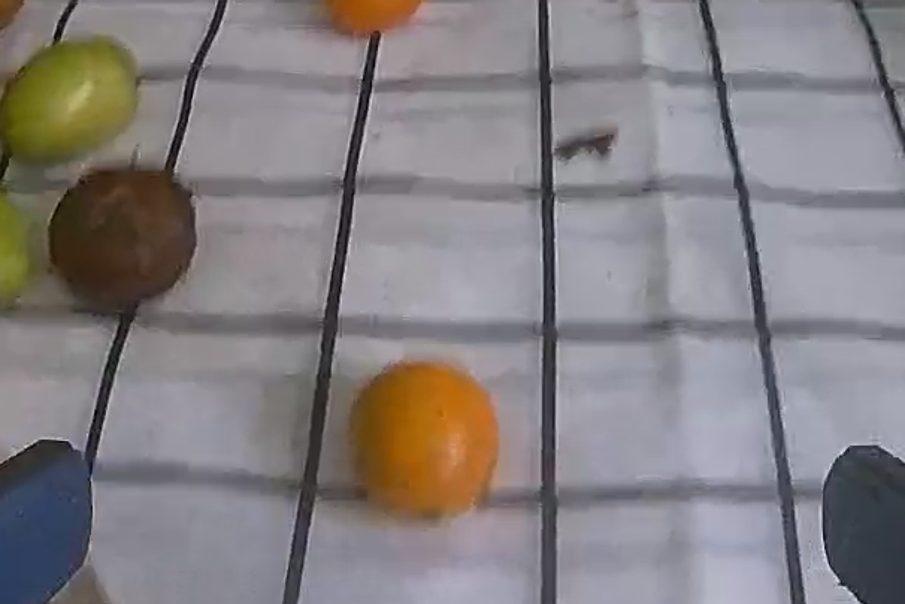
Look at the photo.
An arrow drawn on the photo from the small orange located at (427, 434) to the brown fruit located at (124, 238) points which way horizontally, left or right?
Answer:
Left.
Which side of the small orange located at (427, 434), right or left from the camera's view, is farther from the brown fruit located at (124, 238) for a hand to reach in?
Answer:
Right.
